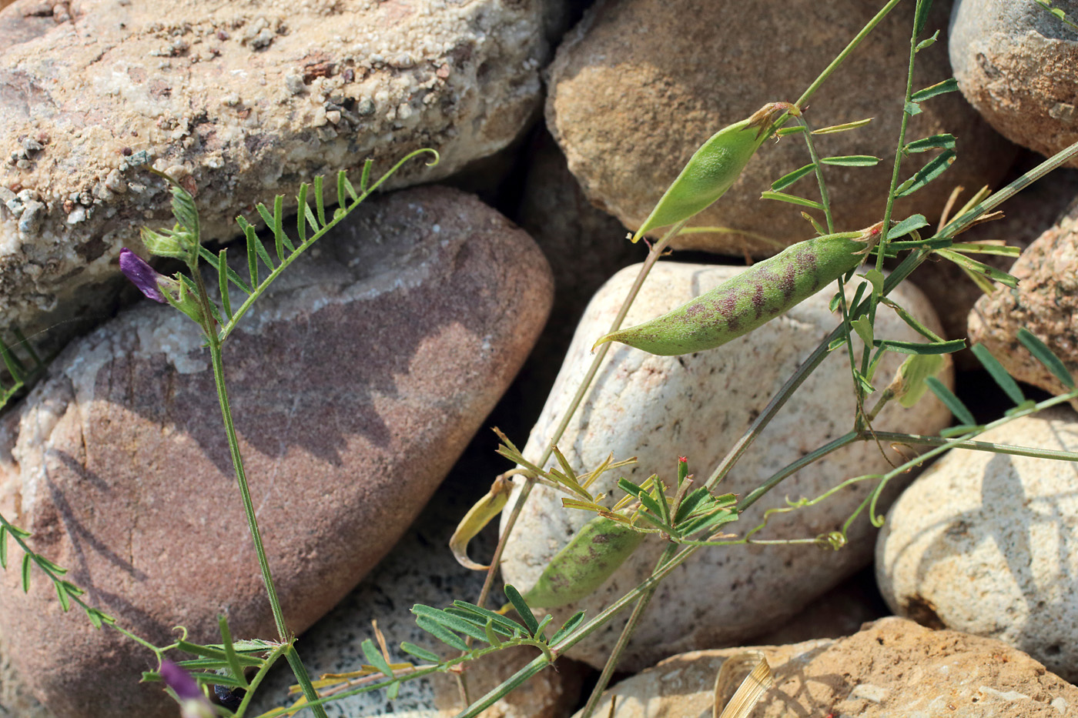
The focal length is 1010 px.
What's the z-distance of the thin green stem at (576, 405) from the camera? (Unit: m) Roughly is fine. 0.15 m
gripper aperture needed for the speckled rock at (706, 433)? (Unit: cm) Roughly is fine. 6 cm
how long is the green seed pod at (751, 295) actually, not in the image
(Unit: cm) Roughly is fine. 4 cm
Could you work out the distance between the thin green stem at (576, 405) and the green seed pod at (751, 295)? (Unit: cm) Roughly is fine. 3 cm
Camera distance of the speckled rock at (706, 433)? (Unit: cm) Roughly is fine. 16 cm
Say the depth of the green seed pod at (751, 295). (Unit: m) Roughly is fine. 0.12 m
